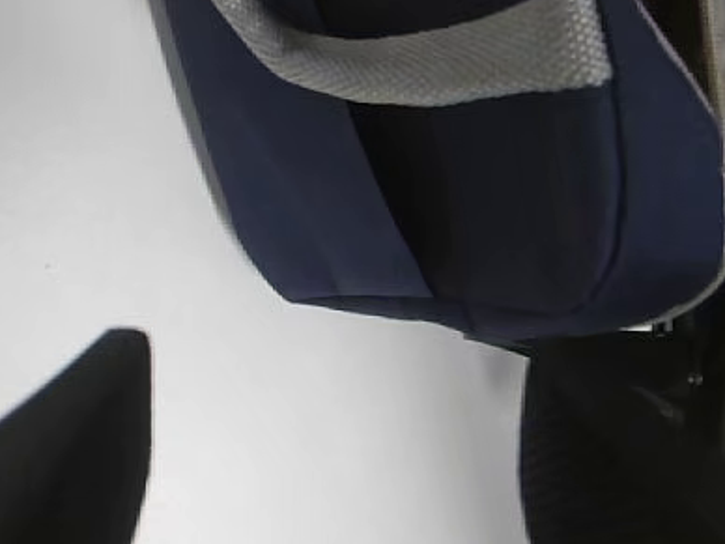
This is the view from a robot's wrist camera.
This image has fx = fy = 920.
Operator: Describe the move, relative to the hand, that would put the fingertips at the bag at (479, 133).
Robot: 3.0 centimeters right / 1.0 centimeters up / 8.8 centimeters forward.
